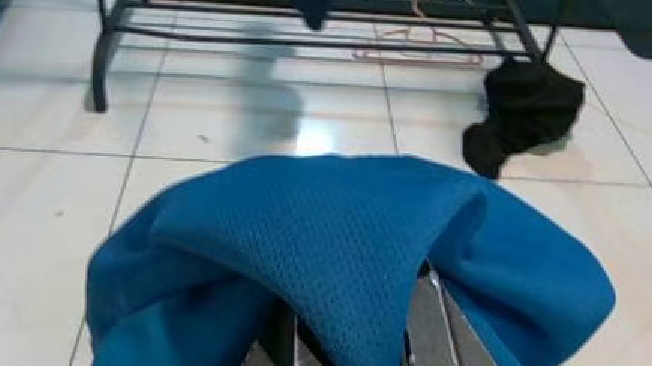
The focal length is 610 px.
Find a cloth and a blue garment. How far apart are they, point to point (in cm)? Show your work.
Cloth: at (546, 90), depth ~ 124.6 cm
Blue garment: at (330, 233), depth ~ 8.3 cm
Difference in the image plane ~ 48.8 cm
Depth difference = 124.6 - 8.3 = 116.3 cm
Total distance = sqrt(difference in the image plane**2 + depth difference**2) = sqrt(48.8**2 + 116.3**2) = 126.1 cm
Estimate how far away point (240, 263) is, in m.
0.086
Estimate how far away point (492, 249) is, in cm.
11.6
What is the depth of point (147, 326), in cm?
11.2
